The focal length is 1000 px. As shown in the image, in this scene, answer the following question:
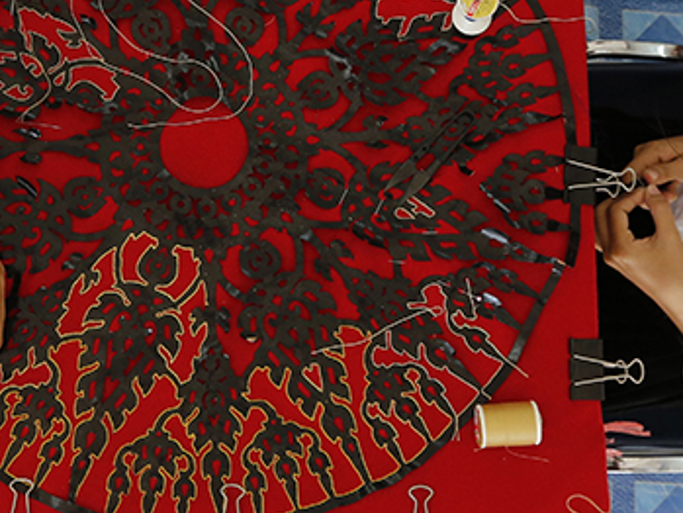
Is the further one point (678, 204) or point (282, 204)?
point (678, 204)

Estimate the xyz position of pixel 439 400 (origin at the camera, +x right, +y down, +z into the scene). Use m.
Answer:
(0.10, 0.15, 1.10)

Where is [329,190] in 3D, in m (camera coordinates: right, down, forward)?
(-0.02, -0.07, 1.11)

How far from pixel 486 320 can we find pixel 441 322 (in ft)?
0.16

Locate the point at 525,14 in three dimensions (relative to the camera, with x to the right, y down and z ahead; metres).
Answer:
(0.21, -0.28, 1.19)

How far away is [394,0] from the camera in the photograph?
3.83 ft

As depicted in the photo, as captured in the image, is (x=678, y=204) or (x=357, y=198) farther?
(x=678, y=204)

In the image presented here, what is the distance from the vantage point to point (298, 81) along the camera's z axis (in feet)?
3.71

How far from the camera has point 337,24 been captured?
1.15 m

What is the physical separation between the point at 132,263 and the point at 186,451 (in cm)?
21

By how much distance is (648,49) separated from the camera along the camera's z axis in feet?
5.09

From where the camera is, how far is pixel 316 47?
3.75 feet

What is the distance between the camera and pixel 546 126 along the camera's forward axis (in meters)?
1.18

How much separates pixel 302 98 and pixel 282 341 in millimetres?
273

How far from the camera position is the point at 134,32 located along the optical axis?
1103mm

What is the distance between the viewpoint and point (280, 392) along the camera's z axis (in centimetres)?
106

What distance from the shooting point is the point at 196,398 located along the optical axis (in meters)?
1.04

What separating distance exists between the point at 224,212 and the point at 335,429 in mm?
261

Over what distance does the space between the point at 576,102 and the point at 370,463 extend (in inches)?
18.6

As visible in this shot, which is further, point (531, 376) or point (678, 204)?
point (678, 204)

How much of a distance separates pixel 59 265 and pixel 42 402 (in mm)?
147
